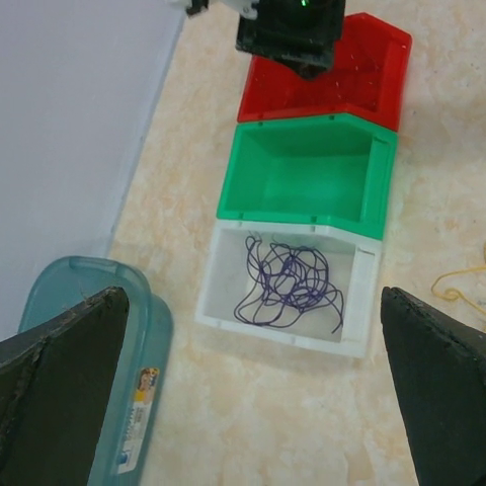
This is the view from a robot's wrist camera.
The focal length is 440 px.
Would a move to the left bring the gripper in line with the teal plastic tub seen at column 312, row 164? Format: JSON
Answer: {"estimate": false}
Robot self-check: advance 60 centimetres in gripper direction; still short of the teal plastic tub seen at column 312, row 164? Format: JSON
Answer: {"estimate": false}
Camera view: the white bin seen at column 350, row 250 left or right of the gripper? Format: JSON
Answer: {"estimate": "right"}
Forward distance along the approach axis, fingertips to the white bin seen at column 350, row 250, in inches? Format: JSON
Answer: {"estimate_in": 8.4}
